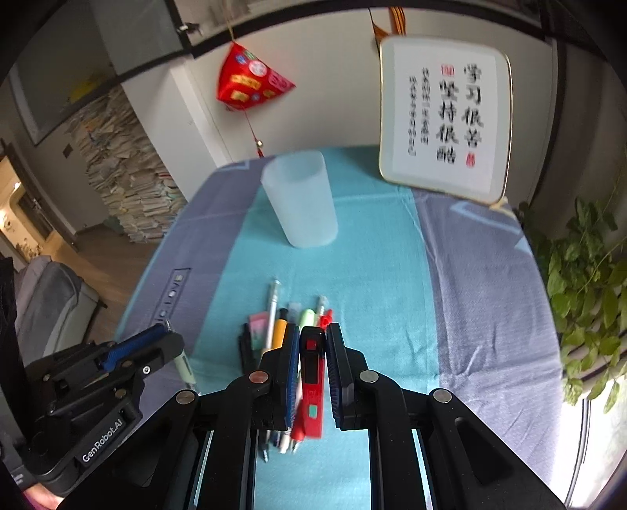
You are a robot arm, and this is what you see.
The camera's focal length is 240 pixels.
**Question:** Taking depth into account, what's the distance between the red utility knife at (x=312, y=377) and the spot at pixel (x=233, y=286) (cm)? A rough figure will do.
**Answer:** 20 cm

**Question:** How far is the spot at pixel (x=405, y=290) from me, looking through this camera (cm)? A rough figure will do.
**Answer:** 23 cm

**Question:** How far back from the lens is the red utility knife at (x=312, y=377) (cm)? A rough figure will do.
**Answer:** 11 cm

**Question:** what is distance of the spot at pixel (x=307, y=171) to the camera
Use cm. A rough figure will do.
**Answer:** 26 cm

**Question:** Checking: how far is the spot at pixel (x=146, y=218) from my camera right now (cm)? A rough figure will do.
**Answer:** 117 cm

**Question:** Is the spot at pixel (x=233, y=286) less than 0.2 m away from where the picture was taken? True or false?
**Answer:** False

